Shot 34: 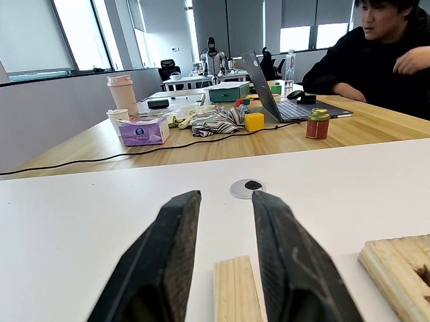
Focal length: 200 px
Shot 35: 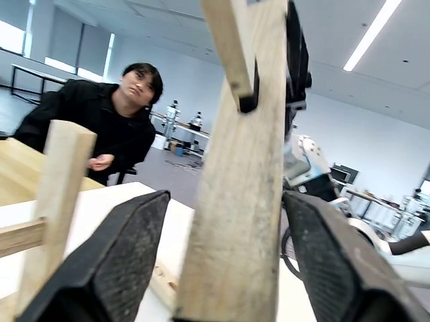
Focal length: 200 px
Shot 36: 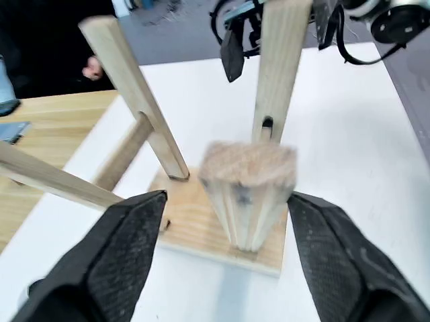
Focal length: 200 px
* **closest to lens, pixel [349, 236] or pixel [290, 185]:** pixel [349, 236]
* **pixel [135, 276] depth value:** 6.9 cm
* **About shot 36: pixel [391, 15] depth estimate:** 22.8 cm
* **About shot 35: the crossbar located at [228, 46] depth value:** 7.7 cm
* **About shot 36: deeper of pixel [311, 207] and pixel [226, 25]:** pixel [226, 25]
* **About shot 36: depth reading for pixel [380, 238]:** 26.4 cm
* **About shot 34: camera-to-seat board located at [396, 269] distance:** 16.7 cm
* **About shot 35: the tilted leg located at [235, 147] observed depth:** 10.0 cm
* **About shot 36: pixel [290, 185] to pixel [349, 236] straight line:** 3.5 cm
